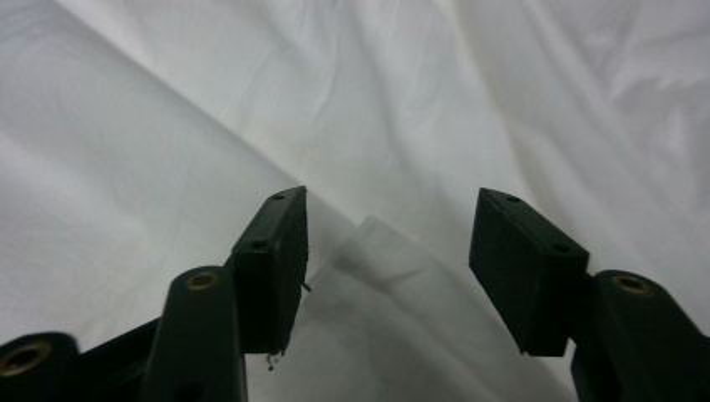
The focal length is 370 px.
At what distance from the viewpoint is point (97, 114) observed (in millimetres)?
188

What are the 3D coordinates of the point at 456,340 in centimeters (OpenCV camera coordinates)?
(3.7, 5.1, 13.1)

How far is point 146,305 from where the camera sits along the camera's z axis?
14.0cm

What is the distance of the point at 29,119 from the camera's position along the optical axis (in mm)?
189

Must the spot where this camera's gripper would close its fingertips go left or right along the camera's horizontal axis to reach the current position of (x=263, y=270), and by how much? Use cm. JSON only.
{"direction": "left", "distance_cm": 2.7}

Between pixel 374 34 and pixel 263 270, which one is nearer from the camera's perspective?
pixel 263 270

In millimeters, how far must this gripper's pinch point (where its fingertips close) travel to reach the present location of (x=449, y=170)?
66

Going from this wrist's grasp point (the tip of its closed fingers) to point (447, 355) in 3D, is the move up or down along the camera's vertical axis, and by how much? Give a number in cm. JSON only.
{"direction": "down", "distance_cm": 4.9}

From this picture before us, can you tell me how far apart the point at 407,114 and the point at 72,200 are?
161 mm

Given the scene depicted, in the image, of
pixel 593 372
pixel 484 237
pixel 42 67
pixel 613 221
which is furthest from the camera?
pixel 42 67

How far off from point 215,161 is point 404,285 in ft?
0.342

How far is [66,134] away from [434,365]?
0.668 ft

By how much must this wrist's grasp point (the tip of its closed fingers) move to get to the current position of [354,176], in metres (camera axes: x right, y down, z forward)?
(-0.009, -0.017, 0.053)

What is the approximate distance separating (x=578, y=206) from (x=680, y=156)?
0.189 ft

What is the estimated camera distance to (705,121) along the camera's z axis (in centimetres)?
17.3

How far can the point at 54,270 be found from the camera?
0.479 ft

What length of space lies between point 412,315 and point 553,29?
190 mm

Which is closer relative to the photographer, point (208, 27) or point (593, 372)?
point (593, 372)

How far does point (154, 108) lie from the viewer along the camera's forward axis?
19.1 centimetres

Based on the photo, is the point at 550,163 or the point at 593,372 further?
the point at 550,163

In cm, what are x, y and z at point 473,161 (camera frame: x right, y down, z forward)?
(5.4, -1.8, 16.7)

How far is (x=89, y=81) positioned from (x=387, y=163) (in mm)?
176

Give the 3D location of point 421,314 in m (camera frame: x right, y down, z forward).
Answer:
(0.025, 0.042, 0.135)

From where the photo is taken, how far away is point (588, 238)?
14.6cm

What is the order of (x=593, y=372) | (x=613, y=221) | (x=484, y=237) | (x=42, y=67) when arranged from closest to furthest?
(x=593, y=372) < (x=484, y=237) < (x=613, y=221) < (x=42, y=67)

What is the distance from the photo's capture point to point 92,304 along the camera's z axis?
141mm

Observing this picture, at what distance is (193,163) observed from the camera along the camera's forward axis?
17.2cm
